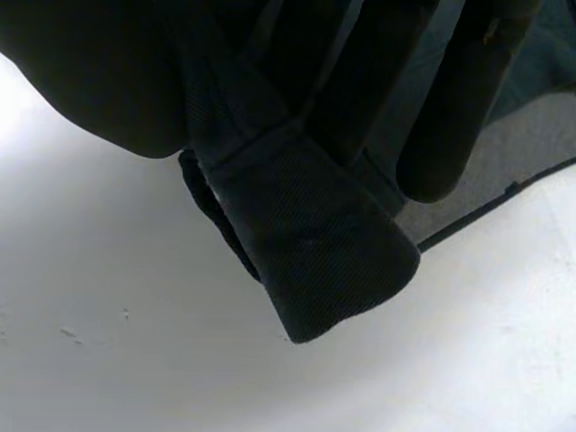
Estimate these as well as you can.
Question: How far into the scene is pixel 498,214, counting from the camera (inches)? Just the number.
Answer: 8.9

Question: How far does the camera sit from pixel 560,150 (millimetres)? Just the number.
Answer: 235

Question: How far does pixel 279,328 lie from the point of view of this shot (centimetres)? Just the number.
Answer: 18.1

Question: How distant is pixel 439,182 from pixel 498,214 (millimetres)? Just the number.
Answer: 110

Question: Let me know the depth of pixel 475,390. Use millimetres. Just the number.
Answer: 205

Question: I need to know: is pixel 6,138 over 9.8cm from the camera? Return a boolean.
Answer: True

